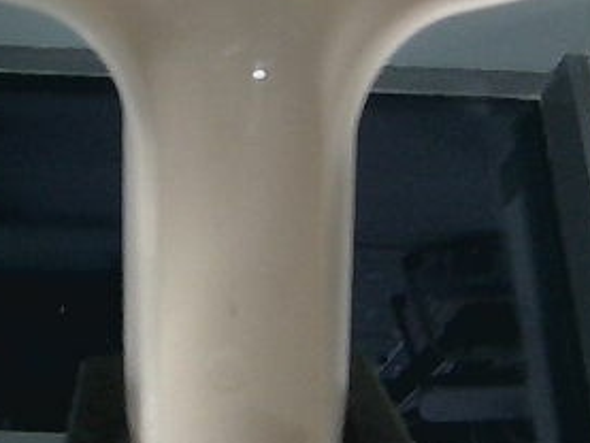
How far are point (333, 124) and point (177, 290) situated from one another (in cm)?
3.1

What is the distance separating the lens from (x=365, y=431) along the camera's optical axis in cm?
12.9

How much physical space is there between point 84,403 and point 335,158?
1.87 inches

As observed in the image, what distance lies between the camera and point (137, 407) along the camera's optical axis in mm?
134

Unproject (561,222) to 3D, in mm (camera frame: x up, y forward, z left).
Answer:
(0, 2174, -551)

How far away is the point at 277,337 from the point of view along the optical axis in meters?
0.13

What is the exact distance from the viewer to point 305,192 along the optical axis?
0.14 m

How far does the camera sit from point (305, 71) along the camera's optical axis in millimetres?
136

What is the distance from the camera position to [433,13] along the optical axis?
0.475ft

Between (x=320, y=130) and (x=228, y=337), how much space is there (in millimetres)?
31

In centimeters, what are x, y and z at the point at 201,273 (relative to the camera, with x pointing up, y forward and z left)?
(-0.7, 13.3, 1.3)

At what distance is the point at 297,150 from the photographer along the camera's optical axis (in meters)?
0.14

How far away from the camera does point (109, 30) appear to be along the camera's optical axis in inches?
5.42

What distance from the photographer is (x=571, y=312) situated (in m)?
2.12

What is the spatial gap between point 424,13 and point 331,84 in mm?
19

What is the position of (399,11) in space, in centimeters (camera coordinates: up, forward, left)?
(3.0, 14.2, -1.5)

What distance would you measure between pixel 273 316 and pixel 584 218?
206.3 cm
